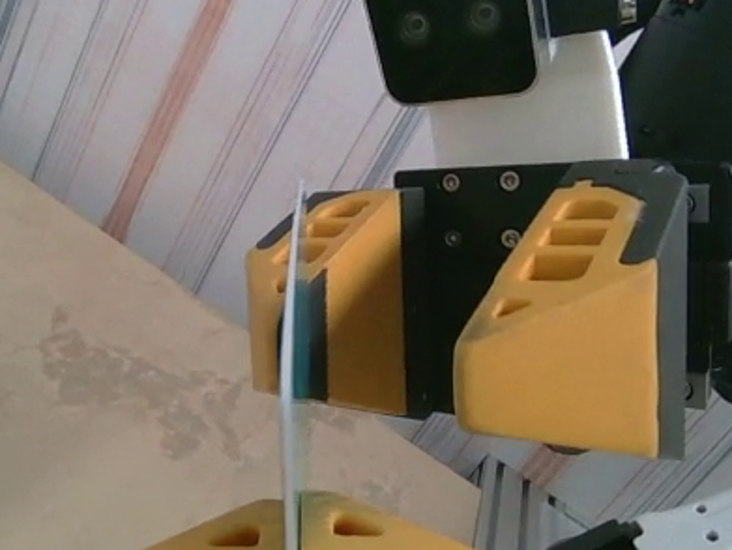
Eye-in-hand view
Roughly how far is the surface at (272, 360) from the surface at (34, 60) in the actual scene? Give it in centimeters. Tell me briefly.
=> roughly 77.6 centimetres
How far away from the viewer does the surface at (42, 457) sit? Give it in centimeters. Tell me briefly.
=> About 44.7 centimetres from the camera.
Is the surface at (34, 60) more in the foreground than the surface at (472, 341)?
=> nope
Compare the depth of the surface at (702, 534) and the surface at (401, 240). Which is farther? Tell me briefly.
=> Probably the surface at (702, 534).
